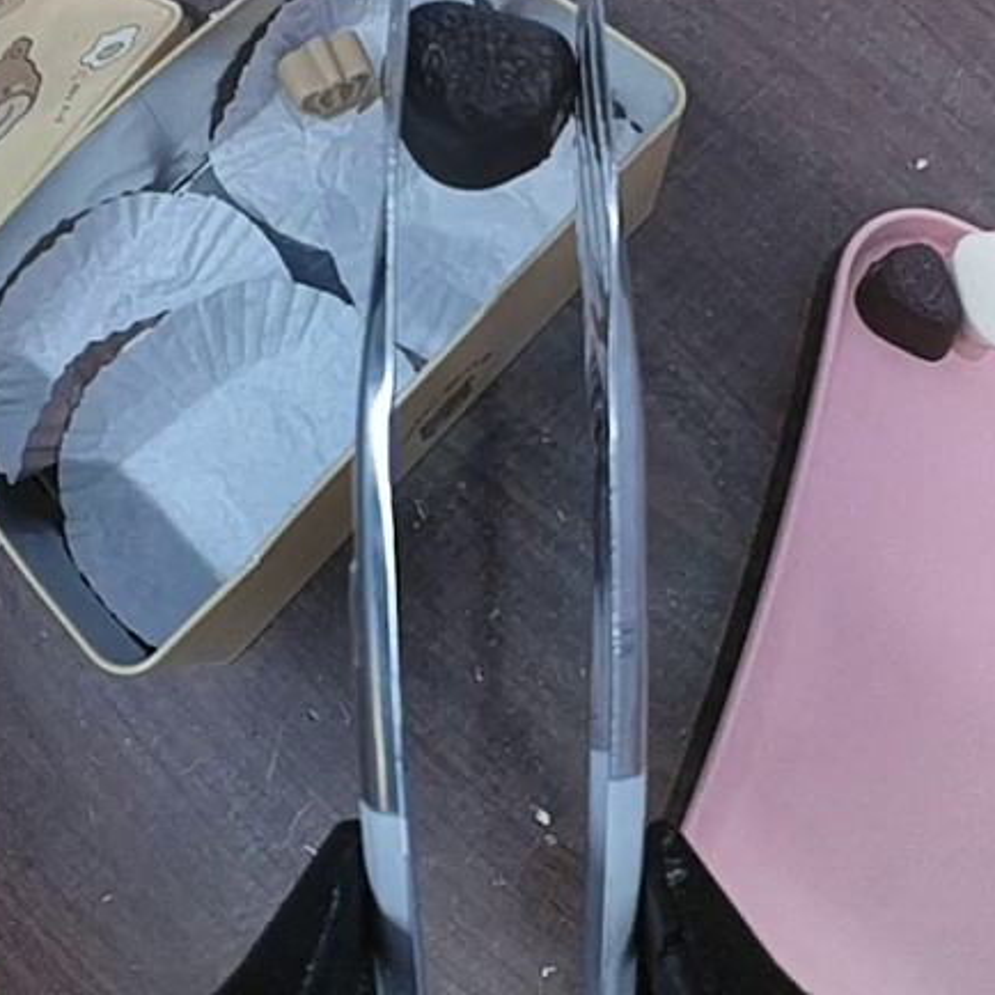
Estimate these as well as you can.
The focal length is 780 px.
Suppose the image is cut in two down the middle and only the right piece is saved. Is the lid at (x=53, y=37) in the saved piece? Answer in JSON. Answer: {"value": "no"}
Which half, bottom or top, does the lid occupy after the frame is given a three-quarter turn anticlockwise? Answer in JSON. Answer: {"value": "top"}
